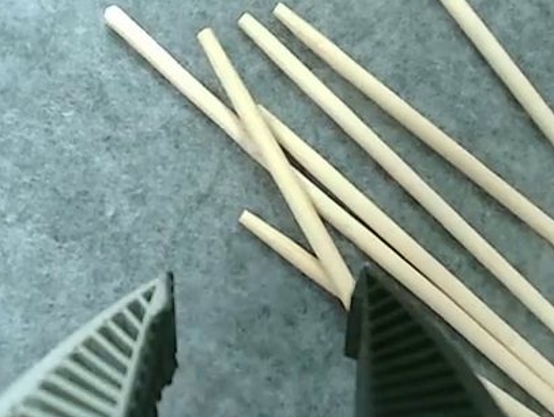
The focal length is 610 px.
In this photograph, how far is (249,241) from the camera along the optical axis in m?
0.17

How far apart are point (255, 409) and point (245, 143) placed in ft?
0.24

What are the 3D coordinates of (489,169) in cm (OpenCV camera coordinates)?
(6.2, -1.1, 18.5)

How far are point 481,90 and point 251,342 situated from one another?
4.06 inches

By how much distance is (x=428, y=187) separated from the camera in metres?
0.18

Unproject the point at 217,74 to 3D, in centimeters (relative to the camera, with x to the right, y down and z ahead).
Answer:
(-1.7, -3.7, 16.9)

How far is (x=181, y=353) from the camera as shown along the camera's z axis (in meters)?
0.17

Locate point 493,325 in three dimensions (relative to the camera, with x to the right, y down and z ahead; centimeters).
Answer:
(6.1, 3.3, 17.7)

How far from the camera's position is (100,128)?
0.553 feet

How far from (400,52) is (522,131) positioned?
4.4cm

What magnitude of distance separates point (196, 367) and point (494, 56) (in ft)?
0.42

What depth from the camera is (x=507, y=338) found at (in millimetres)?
178

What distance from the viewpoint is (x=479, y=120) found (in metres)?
0.19

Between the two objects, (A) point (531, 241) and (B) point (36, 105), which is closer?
(B) point (36, 105)

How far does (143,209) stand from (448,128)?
0.09 meters

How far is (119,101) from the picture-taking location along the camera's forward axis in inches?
6.71

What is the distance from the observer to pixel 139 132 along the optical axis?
6.70 inches

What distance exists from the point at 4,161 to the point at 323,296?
0.10 meters

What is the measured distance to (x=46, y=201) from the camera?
164 mm
